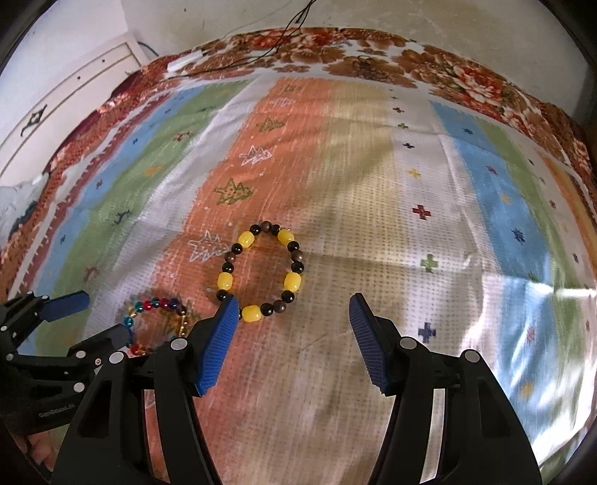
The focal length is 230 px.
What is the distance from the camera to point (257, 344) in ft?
0.490

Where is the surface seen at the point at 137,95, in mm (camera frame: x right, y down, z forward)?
(-513, -477, 479)

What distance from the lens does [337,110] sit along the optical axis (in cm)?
30.4

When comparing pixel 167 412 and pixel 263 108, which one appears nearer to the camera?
pixel 167 412

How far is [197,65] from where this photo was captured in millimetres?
526

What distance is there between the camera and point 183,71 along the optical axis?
527 mm

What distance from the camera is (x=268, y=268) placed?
180 mm

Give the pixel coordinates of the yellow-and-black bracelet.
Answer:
(261, 272)

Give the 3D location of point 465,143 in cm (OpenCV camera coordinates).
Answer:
(26.5, -15.8, 26.3)

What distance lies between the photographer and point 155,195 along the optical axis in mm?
232

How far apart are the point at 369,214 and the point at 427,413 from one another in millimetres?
173

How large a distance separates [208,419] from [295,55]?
2.428 feet

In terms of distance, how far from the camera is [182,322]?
6.13 inches

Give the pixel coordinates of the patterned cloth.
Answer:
(373, 187)

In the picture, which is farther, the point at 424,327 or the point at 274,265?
the point at 274,265

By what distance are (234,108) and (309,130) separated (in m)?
0.153

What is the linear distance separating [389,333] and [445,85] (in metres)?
0.661

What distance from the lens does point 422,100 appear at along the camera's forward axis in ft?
1.124
